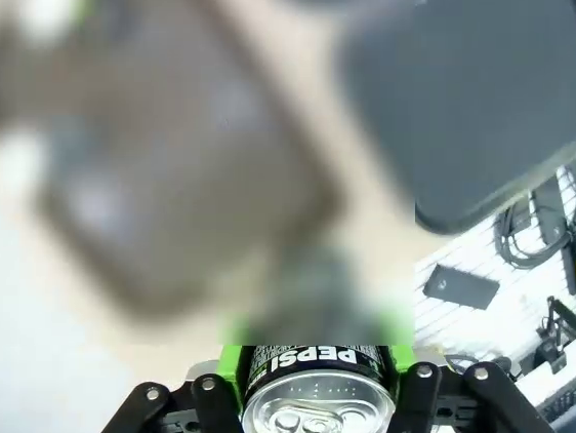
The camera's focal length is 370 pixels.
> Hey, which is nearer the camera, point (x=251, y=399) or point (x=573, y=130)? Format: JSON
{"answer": "point (x=251, y=399)"}
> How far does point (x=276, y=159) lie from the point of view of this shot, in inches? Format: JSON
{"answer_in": 14.2}
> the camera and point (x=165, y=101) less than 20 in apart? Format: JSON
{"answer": true}
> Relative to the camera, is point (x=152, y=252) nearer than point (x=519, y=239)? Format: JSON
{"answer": true}
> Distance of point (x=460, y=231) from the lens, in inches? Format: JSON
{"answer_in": 15.6}
